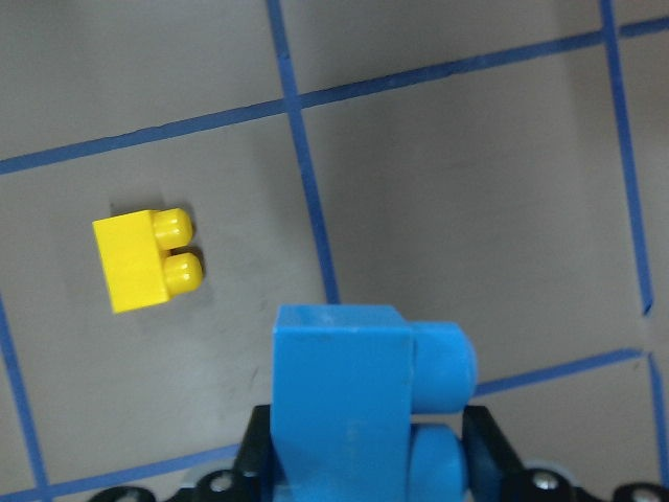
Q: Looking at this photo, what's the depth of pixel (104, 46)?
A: 33.9 centimeters
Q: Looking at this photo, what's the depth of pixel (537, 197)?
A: 36.7 centimeters
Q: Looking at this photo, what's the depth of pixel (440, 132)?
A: 35.8 centimeters
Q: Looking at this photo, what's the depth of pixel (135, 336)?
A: 35.8 centimeters
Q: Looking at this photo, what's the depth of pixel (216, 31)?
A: 34.3 centimeters
